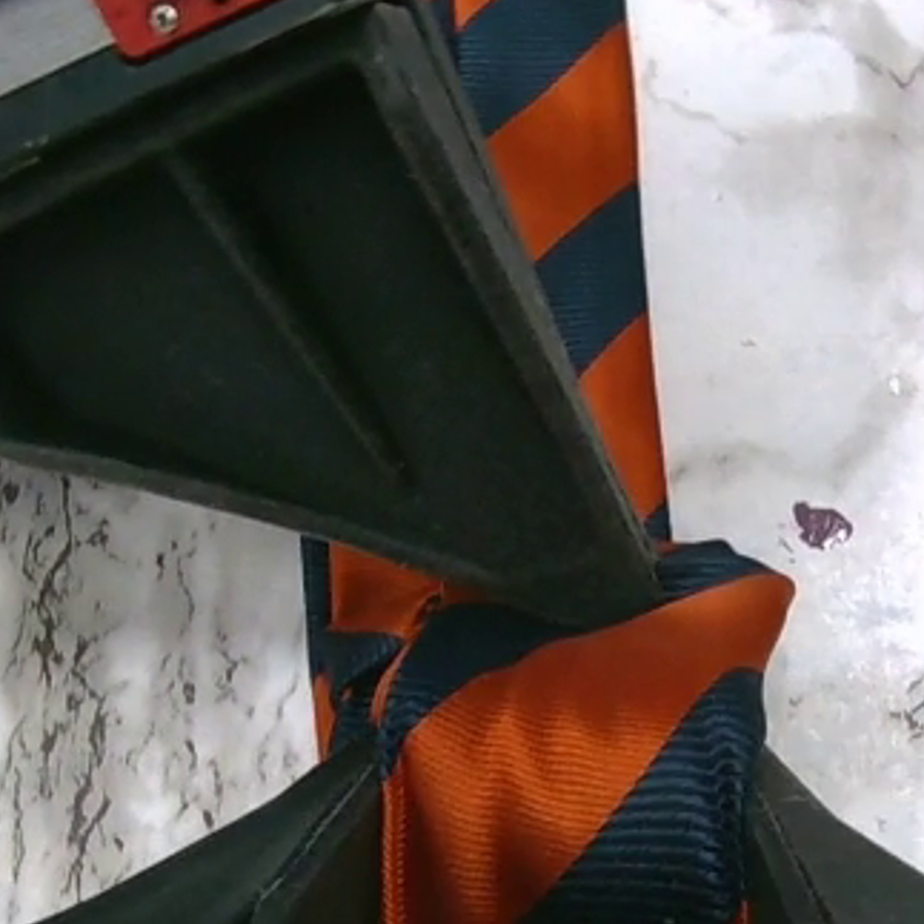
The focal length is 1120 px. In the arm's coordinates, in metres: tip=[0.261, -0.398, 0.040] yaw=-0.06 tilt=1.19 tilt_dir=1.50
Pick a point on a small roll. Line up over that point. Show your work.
Small roll: at (562, 819)
Spot straight below the gripper: (563, 758)
Error right in the picture ~ 0.001 m
Error up in the picture ~ -0.011 m
Picture right, in the arm's axes = (cos(yaw), sin(yaw)) = (cos(-0.06), sin(-0.06)) = (0.998, -0.060)
Picture up, in the arm's axes = (-sin(yaw), cos(yaw)) = (0.060, 0.998)
Move = error right * picture right + error up * picture up = 0.001 * (0.998, -0.060) + (-0.011) * (0.060, 0.998) = (0.000, -0.011) m
Goal = tip + move = (0.261, -0.398) + (0.000, -0.011) = (0.261, -0.409) m
Length of the move = sqrt(0.000**2 + (-0.011)**2) = 0.011 m
Lined up before the move (within 0.02 m)? 0.011 < 0.02, so yes
